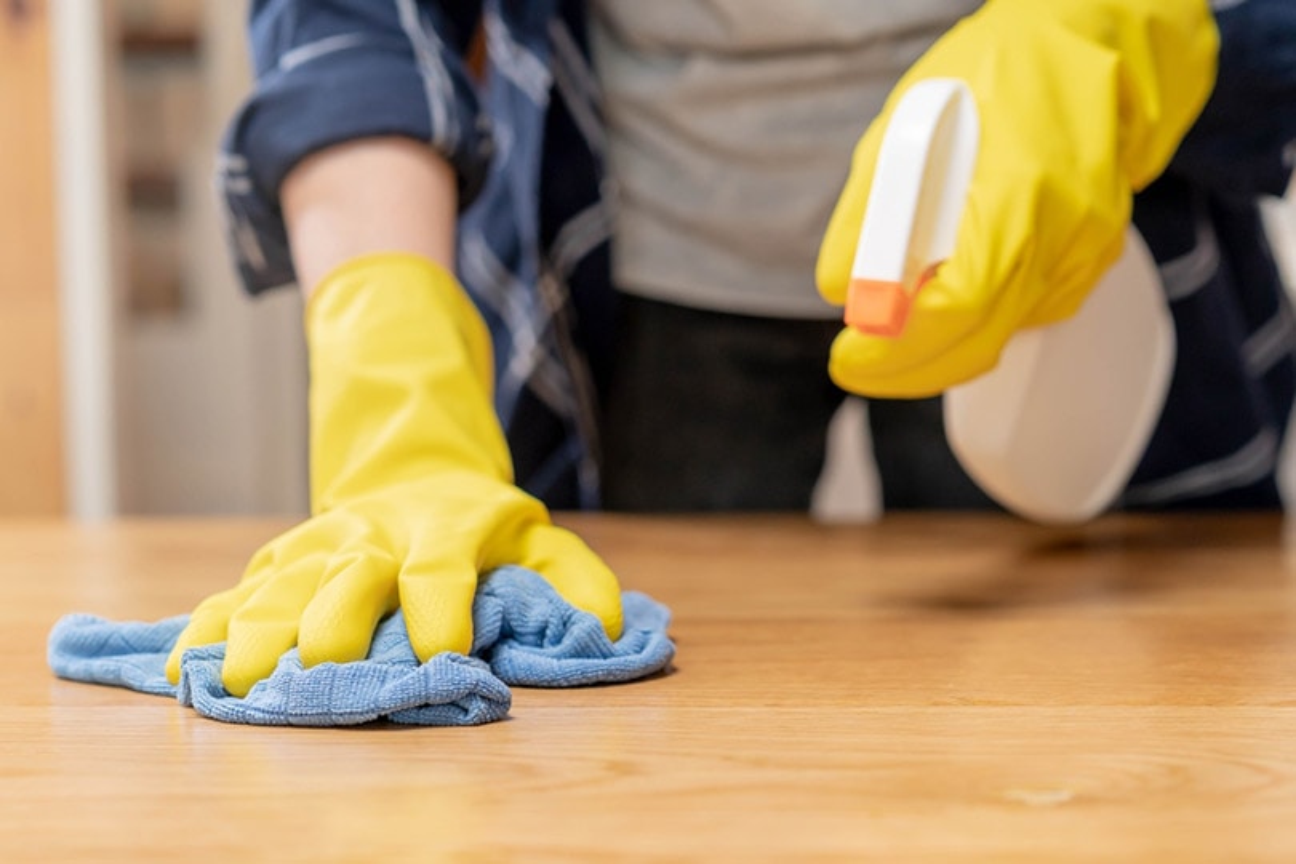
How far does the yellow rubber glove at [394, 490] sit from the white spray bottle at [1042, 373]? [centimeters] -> ~35.4 centimeters
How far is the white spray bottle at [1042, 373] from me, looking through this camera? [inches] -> ~50.1 inches
